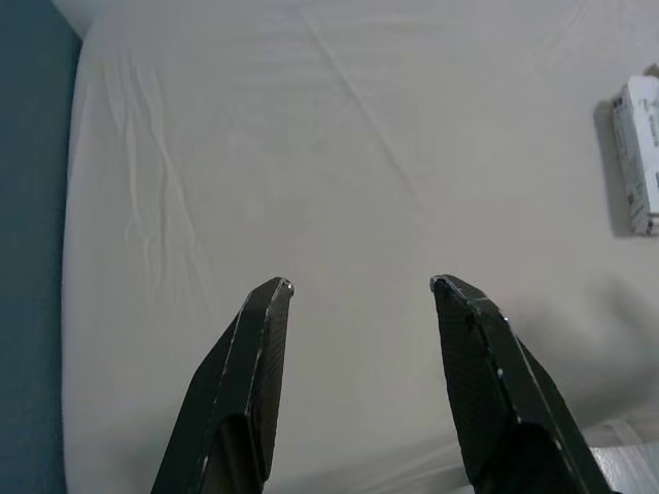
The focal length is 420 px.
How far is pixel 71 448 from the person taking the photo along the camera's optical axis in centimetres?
37.7

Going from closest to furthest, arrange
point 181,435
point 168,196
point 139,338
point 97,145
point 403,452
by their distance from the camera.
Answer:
point 181,435
point 403,452
point 139,338
point 168,196
point 97,145

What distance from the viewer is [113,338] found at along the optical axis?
419mm

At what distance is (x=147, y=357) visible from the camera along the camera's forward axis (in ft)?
1.311

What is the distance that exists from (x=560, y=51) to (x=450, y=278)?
45.5 centimetres

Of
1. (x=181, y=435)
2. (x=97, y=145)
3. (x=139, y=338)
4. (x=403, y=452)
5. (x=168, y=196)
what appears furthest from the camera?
(x=97, y=145)

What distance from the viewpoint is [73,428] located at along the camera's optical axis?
0.384m

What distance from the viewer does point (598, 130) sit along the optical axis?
1.271ft

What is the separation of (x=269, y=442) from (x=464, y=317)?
0.046m

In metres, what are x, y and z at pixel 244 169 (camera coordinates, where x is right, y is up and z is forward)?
(-0.102, 0.090, 0.483)

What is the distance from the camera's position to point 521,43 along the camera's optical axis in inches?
18.24

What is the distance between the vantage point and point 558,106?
1.350ft

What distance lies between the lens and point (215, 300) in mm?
412

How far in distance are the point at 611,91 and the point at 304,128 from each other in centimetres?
31.6

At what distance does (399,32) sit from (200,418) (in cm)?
55.8

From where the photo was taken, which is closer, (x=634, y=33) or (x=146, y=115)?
(x=634, y=33)

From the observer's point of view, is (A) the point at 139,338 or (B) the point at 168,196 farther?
(B) the point at 168,196

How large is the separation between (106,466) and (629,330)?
444mm

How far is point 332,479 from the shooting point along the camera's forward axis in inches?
12.28

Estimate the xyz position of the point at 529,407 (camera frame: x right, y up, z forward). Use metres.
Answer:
(0.031, -0.025, 0.066)

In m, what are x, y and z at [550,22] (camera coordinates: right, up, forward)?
(0.245, 0.253, 0.466)

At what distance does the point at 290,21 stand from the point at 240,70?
0.359 feet
